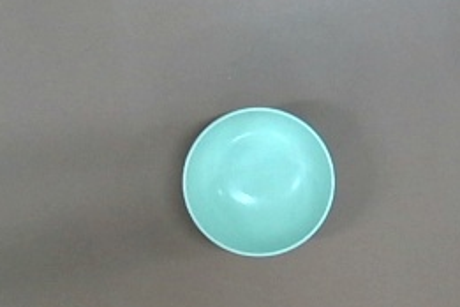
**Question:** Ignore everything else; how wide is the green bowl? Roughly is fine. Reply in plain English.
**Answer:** Around 5 in across.

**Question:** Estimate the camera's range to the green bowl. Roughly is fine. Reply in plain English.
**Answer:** I'd say 25 in.

